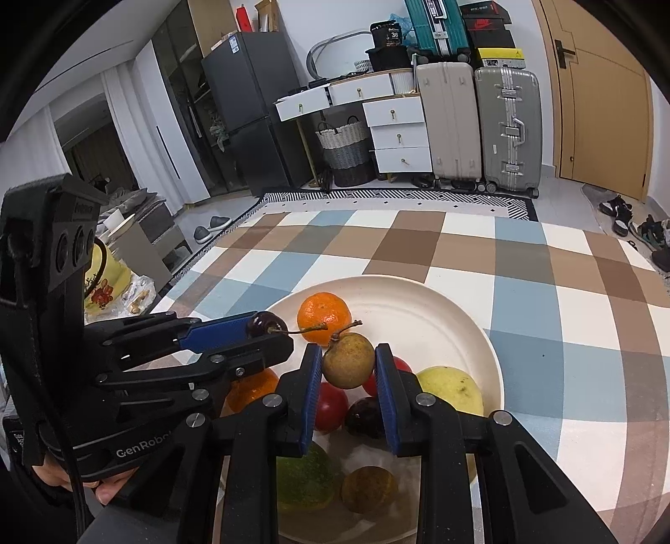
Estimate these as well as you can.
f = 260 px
Question: Depth check: which is nearer the camera, the small brown fruit located at [348, 365] or the black fridge located at [251, 117]? Tell me briefly.
Answer: The small brown fruit is in front.

Question: Depth check: which is nearer the camera, the point at [501, 210] or the dark cherry located at [363, 417]? Tell me briefly.
Answer: The dark cherry located at [363, 417] is in front.

Question: Depth check: which is nearer the camera, the plate located at [440, 309] or the yellow-green fruit located at [450, 389]? Tell me briefly.
Answer: The yellow-green fruit is in front.

Question: Depth check: which is nearer the camera, the green fruit located at [303, 481] or the point at [447, 106]? Tell me briefly.
Answer: The green fruit located at [303, 481] is in front.

